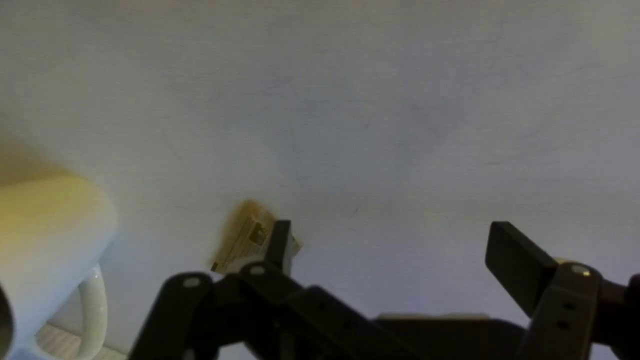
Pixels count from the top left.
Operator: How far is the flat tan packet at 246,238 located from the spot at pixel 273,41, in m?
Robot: 0.135
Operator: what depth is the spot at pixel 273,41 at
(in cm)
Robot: 22.9
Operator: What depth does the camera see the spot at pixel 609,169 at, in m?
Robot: 0.257
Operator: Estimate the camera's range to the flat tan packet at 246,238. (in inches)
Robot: 10.4
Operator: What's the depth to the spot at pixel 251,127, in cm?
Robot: 24.4
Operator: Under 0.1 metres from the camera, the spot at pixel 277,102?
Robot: No
